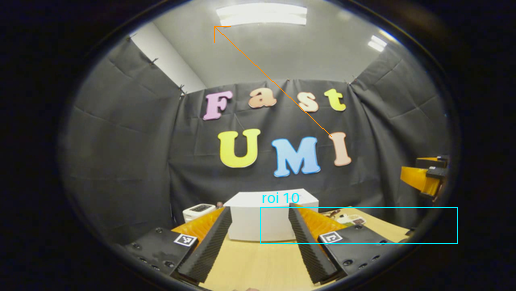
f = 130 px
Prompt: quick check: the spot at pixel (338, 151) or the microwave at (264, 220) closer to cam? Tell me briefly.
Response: the microwave at (264, 220)

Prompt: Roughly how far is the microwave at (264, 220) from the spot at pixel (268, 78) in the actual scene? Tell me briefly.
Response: I get 292.9 cm.

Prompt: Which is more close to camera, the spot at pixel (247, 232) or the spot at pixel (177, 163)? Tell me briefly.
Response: The spot at pixel (247, 232) is closer to the camera.

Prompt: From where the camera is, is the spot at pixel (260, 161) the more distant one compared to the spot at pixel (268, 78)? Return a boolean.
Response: false

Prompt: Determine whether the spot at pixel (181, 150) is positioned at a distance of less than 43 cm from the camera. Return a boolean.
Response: false

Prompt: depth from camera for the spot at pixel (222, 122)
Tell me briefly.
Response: It's about 112.6 cm away.

